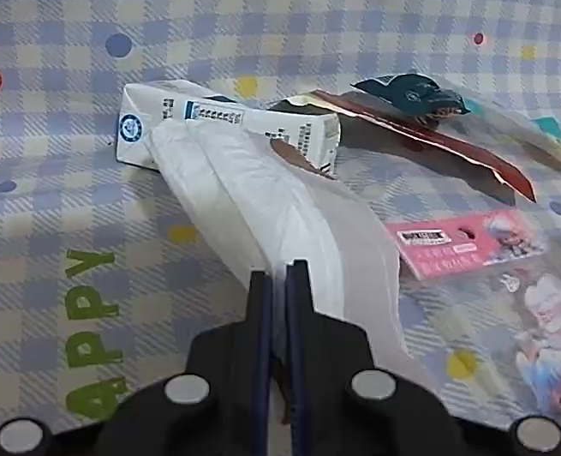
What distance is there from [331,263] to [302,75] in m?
0.230

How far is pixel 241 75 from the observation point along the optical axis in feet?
1.073

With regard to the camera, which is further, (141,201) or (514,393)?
(141,201)

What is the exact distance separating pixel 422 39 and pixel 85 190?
258mm

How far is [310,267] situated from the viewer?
0.139 meters

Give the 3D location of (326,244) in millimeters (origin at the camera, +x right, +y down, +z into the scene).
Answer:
(13, 5, 146)

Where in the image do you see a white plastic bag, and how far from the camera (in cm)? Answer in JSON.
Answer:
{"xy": [269, 189], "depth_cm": 15.6}

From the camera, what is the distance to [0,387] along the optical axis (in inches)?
6.61

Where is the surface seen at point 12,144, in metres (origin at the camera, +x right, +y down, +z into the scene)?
(-0.167, -0.048, 0.295)

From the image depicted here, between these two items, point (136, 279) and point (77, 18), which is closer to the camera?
point (136, 279)

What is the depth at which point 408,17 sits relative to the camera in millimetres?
344

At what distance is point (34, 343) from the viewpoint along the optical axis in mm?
185

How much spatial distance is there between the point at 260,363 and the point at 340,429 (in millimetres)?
19

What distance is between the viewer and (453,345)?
0.201 meters

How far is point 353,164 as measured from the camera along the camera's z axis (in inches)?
11.68

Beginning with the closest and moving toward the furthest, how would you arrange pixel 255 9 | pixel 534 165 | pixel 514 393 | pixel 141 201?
pixel 514 393
pixel 141 201
pixel 255 9
pixel 534 165

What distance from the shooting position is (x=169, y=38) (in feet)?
0.938

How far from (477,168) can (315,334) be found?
0.818ft
